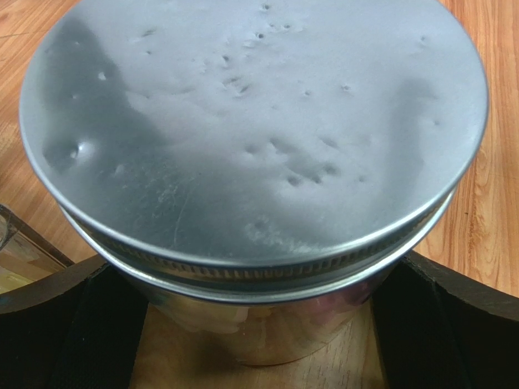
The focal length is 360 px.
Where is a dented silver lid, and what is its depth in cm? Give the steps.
Position in the image: (253, 120)
Opposite edges: (21, 128), (484, 128)
Span in pixels = 484 − 21 = 463 px
Real span ≈ 7.5 cm
Distance from the camera = focal length × real span ÷ span in pixels = 360 × 7.5 ÷ 463 = 5.8 cm
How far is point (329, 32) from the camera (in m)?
0.07
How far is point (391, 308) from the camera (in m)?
0.12
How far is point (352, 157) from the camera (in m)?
0.06
